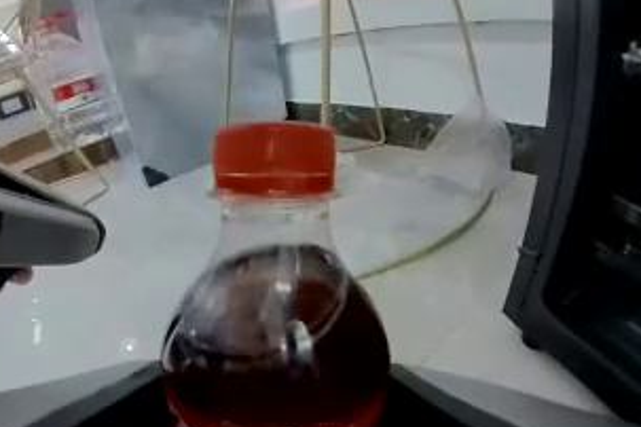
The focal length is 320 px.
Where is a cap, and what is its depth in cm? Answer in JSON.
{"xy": [259, 157], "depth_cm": 8.3}
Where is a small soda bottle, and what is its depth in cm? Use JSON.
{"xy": [273, 349], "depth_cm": 7.5}
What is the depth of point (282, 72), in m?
1.019
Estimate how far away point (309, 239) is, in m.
0.088
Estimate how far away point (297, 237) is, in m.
0.087
